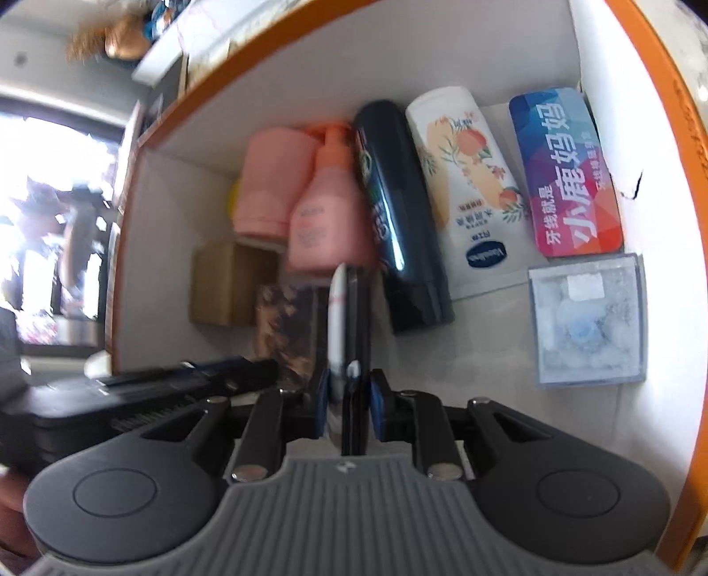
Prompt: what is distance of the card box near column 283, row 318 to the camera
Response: approximately 0.214 metres

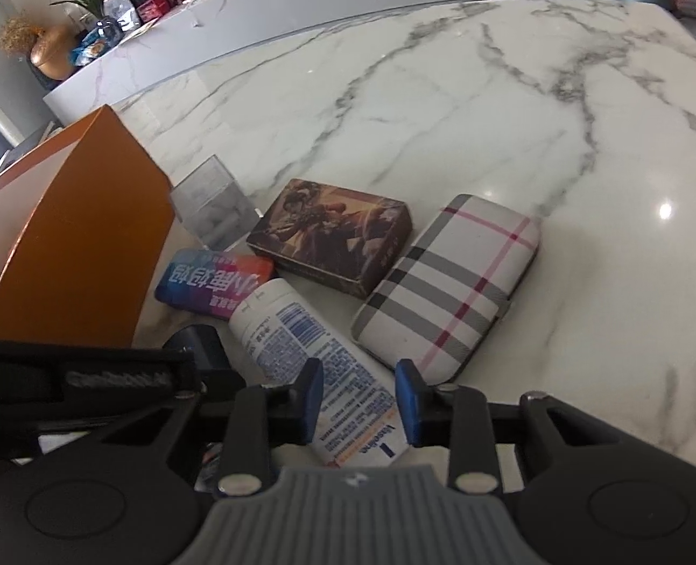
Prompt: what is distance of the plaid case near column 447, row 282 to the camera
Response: approximately 0.195 metres

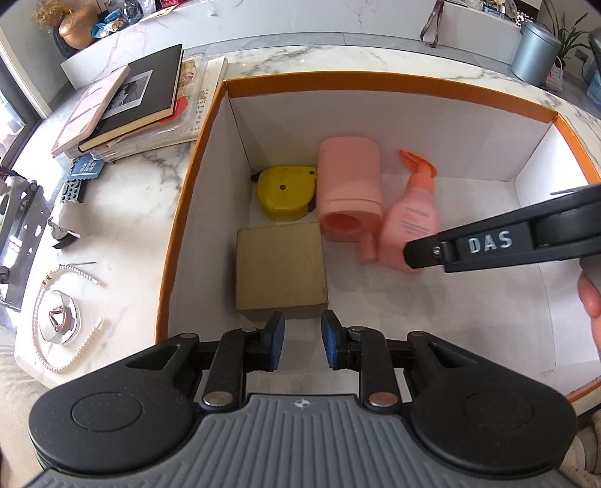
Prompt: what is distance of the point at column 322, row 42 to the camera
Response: approximately 1.199 metres

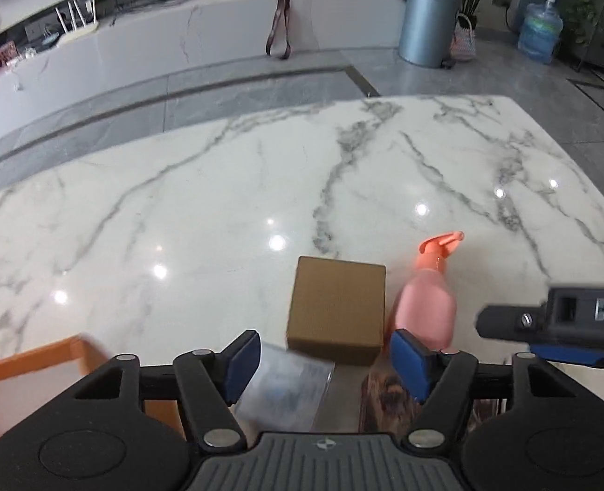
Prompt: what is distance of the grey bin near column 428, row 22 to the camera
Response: approximately 1.283 metres

